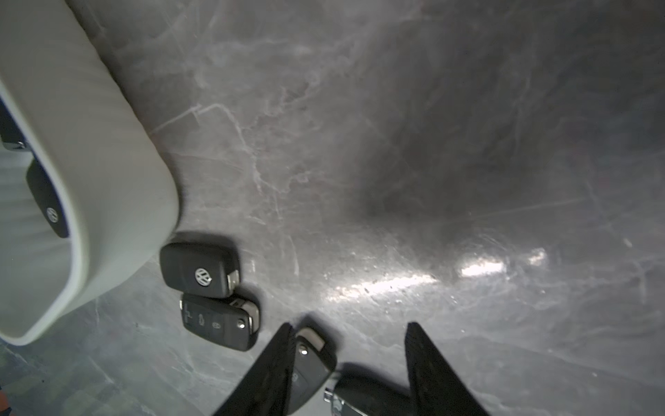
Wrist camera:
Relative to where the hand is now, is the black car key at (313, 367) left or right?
left
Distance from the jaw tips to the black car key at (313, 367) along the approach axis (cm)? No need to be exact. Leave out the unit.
3
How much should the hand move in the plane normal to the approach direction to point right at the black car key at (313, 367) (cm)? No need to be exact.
2 left, 7 down
